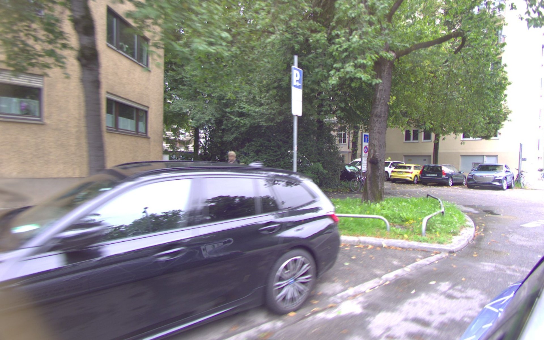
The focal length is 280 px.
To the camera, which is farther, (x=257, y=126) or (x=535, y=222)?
(x=257, y=126)

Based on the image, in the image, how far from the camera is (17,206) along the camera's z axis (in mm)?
2598

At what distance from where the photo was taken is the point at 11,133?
7.33 meters

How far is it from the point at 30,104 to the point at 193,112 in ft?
22.6

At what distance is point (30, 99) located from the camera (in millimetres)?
7727

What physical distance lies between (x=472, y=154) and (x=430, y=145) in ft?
12.4

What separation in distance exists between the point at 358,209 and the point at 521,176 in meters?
19.9

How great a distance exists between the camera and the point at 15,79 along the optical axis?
738cm

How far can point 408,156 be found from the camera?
31102mm

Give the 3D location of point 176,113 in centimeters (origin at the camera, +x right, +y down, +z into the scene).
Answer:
(-550, -305, 1680)

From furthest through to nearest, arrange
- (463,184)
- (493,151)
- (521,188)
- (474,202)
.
(493,151) → (463,184) → (521,188) → (474,202)

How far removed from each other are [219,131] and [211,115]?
1.66 meters

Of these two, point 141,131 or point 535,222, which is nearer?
point 535,222

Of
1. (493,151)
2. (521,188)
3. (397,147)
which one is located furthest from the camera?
(397,147)

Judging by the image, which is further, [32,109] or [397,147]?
[397,147]

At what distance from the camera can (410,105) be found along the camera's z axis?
47.2 ft

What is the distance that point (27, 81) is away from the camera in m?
7.56

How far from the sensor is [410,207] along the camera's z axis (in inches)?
269

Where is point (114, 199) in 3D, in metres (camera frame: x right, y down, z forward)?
(-1.76, 0.36, 3.22)

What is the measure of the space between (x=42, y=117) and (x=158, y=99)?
5454 mm

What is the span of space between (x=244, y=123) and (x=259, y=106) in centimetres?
169

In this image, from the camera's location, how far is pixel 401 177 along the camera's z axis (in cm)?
2075

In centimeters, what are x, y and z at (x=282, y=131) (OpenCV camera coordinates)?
(63, -159, 1303)
